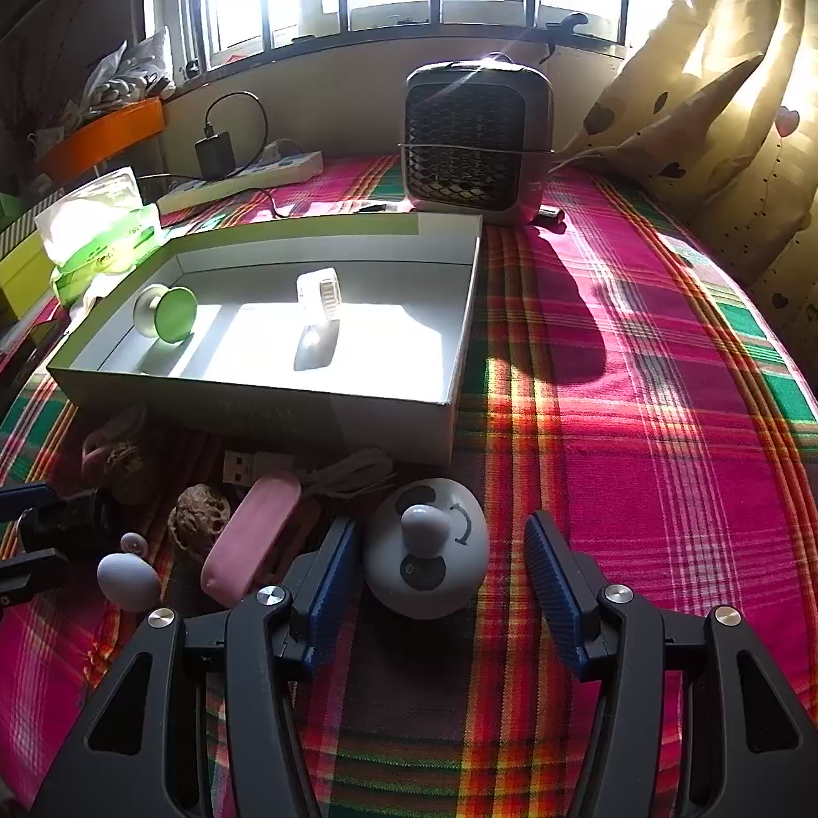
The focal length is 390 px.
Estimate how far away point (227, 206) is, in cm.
36.2
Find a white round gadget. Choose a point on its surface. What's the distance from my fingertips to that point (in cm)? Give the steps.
Where the fingertips would meet: at (443, 528), depth ≈ 12.9 cm
White round gadget: at (426, 546), depth ≈ 9.9 cm
Forward = object depth - fingertip depth = 9.9 - 12.9 = -3.0 cm
Right of the fingertips ≈ -0.5 cm
Down from the fingertips ≈ -0.4 cm
Total distance = √(forward² + right² + down²) = √((-3.0)² + (-0.5)² + (-0.4)²) = 3.1 cm
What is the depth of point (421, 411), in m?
0.115
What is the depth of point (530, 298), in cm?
21.0
